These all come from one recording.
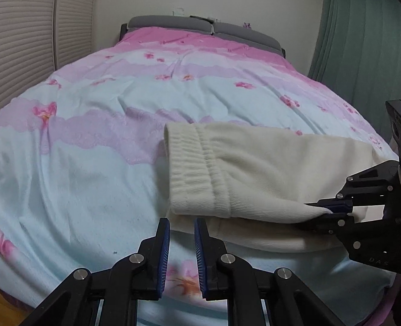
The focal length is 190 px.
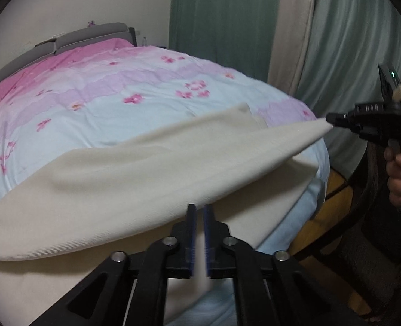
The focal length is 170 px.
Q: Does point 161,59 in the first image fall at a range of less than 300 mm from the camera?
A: nope
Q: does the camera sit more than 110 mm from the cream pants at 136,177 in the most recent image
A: yep
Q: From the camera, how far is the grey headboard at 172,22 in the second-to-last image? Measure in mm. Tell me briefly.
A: Maybe 1507 mm.
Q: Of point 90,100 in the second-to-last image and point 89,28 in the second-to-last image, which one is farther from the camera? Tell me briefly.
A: I'd go with point 89,28 in the second-to-last image.
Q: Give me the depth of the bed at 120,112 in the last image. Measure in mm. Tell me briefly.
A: Looks like 341 mm.
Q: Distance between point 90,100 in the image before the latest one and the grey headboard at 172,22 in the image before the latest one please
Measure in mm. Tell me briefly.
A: Close to 1779 mm.
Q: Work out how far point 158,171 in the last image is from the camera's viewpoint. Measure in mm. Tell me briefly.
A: Somewhere near 207 mm.
